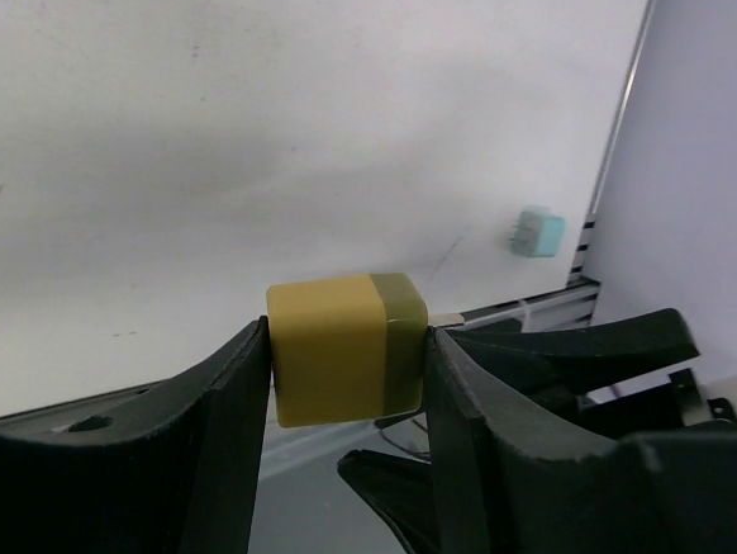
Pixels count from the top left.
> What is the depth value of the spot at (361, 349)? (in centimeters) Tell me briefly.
13.8 cm from the camera.
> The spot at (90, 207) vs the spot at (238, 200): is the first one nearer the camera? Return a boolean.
True
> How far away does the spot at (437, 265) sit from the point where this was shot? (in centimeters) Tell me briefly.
41.9 cm or so.
